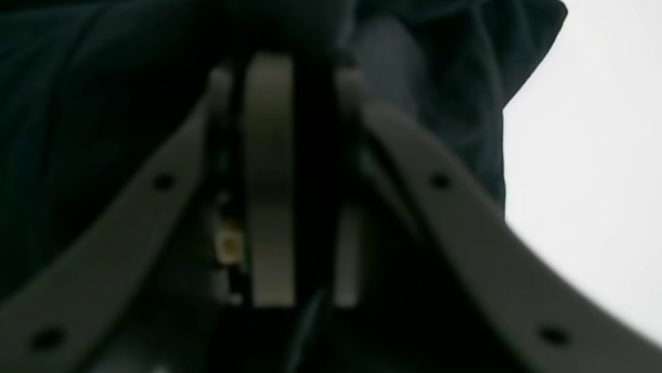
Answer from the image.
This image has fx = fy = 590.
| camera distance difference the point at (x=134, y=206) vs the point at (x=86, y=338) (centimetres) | 2.1 |
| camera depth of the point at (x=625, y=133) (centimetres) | 37.0 |
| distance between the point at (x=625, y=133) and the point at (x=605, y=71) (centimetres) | 4.2 |
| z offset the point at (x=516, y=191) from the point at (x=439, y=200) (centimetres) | 25.3 |
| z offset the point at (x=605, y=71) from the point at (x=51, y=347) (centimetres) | 32.1 |
